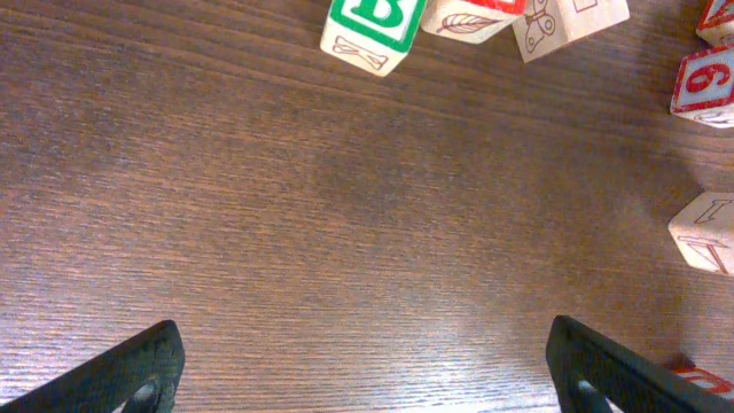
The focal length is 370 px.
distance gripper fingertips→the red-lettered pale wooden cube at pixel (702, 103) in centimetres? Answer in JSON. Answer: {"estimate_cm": 19.4}
